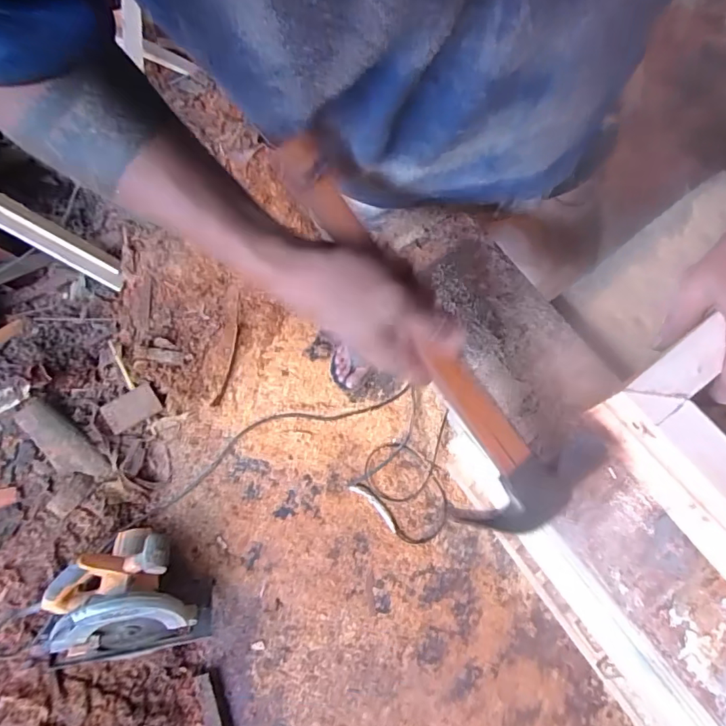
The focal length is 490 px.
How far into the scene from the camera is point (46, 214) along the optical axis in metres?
1.272

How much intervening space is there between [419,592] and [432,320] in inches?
39.03

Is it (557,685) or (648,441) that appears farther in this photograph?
(557,685)

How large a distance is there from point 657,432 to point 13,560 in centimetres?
130.7

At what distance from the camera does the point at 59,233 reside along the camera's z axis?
1276 mm

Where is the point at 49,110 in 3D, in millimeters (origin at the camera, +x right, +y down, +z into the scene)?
(-172, -139, 284)

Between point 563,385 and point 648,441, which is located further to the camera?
point 563,385

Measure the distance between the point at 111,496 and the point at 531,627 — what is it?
102.0 cm

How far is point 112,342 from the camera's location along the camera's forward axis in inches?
51.10

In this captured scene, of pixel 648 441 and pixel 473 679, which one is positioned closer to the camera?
pixel 648 441

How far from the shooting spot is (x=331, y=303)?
11.84 inches

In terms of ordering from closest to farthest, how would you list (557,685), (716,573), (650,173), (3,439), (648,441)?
(648,441) → (716,573) → (557,685) → (3,439) → (650,173)

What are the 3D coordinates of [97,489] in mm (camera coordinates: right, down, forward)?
(-622, 299, 1199)

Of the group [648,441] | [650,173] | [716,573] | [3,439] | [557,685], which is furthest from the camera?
[650,173]

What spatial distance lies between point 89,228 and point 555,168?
1309 mm

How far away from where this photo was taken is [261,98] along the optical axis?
28.9cm

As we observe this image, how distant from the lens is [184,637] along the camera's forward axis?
3.637 feet

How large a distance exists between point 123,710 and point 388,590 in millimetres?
601

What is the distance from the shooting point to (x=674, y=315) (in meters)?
0.352

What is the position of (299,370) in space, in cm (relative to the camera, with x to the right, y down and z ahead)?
(-16.2, 1.9, 129.7)

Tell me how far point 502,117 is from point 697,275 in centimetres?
17.7

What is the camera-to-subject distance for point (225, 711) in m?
1.109

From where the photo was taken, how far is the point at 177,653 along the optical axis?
113.1cm
